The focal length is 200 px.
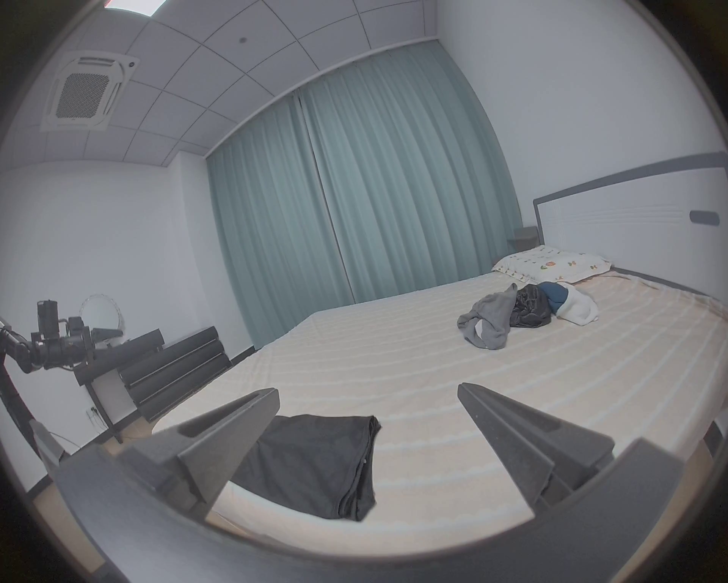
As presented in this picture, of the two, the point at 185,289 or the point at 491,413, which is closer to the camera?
the point at 491,413

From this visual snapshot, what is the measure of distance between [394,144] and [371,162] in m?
0.266

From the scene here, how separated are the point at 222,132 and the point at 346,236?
228.7 centimetres

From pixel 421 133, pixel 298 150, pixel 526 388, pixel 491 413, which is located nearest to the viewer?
pixel 491 413

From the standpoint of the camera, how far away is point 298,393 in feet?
1.862

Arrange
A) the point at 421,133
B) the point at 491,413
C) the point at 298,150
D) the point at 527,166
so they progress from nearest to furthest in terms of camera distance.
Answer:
the point at 491,413
the point at 527,166
the point at 421,133
the point at 298,150

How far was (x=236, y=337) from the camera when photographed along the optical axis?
222.4 cm

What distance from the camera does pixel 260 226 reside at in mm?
2015

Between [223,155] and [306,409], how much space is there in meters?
3.134

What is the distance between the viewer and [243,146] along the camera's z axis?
1.854 meters

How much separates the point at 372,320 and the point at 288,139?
2065 mm

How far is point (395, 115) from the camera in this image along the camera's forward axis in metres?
1.413

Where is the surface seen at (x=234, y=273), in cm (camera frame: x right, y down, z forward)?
(-167.2, -24.5, 227.3)

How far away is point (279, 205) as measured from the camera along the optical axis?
1894 mm

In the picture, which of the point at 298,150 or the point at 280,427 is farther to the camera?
the point at 298,150

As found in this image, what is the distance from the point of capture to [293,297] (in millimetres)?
2093

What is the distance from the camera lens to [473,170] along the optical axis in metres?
1.389

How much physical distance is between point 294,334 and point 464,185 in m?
1.783

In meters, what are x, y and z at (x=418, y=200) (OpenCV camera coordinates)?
(0.468, -0.786, 1.563)

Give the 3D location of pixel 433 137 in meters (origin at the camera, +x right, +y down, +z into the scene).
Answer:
(0.616, -1.344, 1.391)

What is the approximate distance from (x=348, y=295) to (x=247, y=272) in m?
1.341

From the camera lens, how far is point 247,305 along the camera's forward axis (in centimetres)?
232.1

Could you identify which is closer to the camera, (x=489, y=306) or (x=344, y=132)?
(x=489, y=306)
